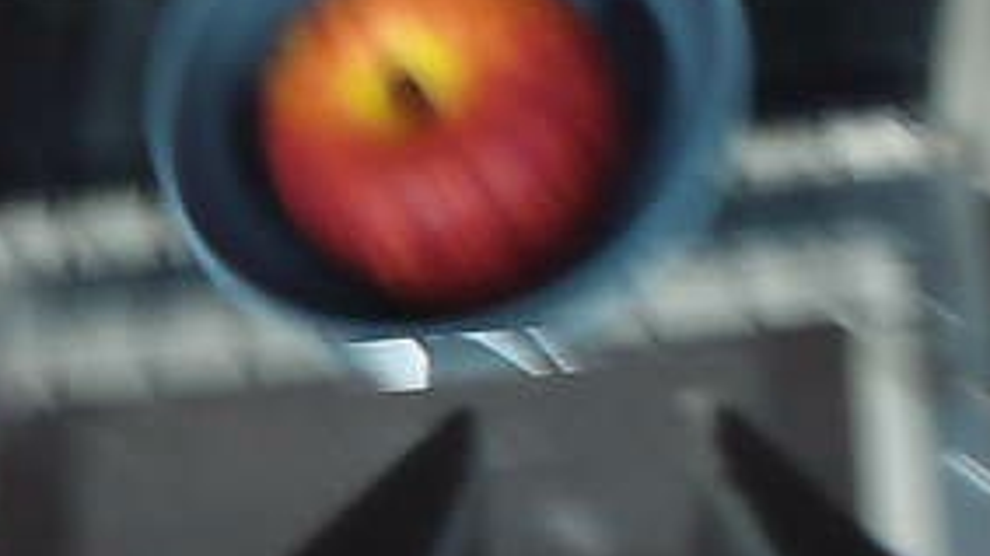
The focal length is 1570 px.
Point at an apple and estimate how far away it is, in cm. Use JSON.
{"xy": [446, 138], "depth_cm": 30.2}
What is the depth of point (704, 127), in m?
0.31
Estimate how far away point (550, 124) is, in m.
0.31
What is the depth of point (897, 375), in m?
0.39
